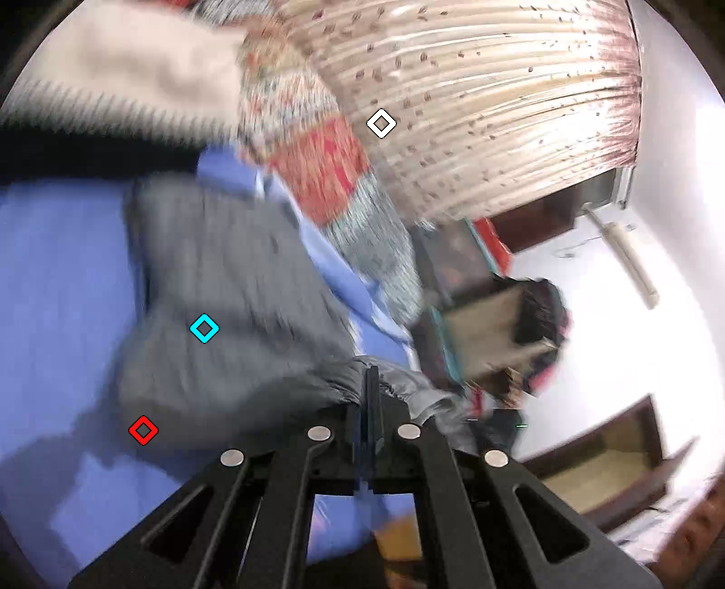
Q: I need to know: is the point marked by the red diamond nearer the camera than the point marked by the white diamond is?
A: Yep.
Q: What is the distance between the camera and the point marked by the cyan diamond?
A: 238 millimeters.
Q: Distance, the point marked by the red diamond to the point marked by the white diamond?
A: 1459 millimeters.
